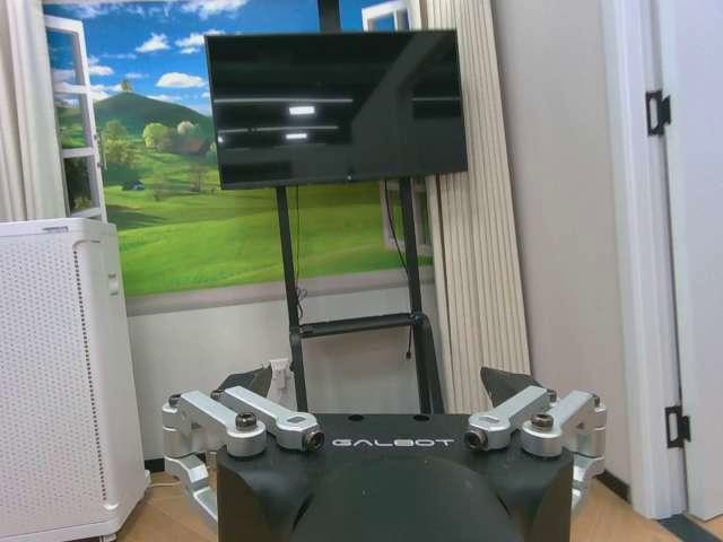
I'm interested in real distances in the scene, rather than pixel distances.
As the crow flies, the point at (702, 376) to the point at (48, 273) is 6.5 feet.
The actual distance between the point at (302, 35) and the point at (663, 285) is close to 4.9 feet.
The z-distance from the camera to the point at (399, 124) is 5.7 feet.
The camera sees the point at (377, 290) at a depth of 6.5 feet.
